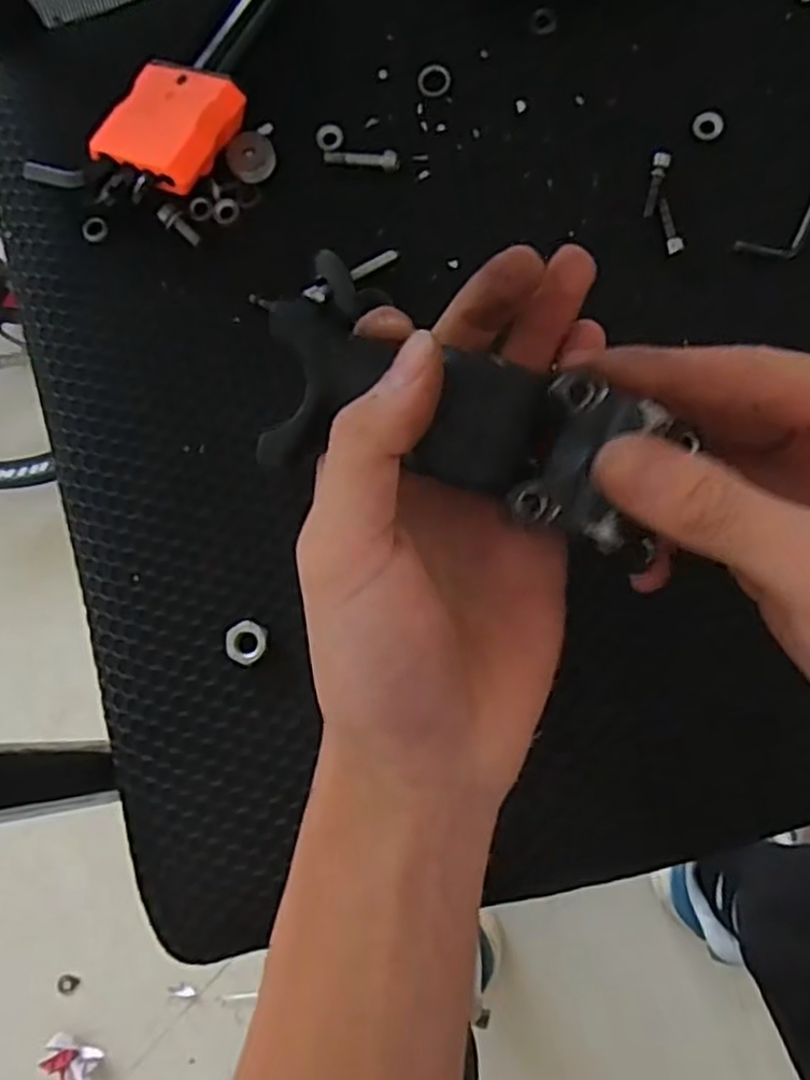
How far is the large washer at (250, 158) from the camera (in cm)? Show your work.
Edge pixels: (250, 131), (250, 185)
Actual size ≈ 2.4 cm
Size in pixels = 185 - 131 = 54 px
Focal length ≈ 760 px
Distance = focal length · actual size / size in pixels = 760 · 2.4 / 54 = 33.8 cm
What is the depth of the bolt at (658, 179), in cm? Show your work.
Edge pixels: (663, 151), (650, 216)
Actual size ≈ 2.8 cm
Size in pixels = √((663 - 650)² + (216 - 151)²) = 66 px
Distance = focal length · actual size / size in pixels = 760 · 2.8 / 66 = 32.2 cm
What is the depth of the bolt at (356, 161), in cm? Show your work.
Edge pixels: (323, 161), (399, 161)
Actual size ≈ 3.4 cm
Size in pixels = 399 - 323 = 76 px
Distance = focal length · actual size / size in pixels = 760 · 3.4 / 76 = 34.0 cm
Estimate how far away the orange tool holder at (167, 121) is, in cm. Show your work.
Edge pixels: (90, 158), (246, 99)
Actual size ≈ 7.1 cm
Size in pixels = √((246 - 90)² + (158 - 99)²) = 167 px
Distance = focal length · actual size / size in pixels = 760 · 7.1 / 167 = 32.3 cm
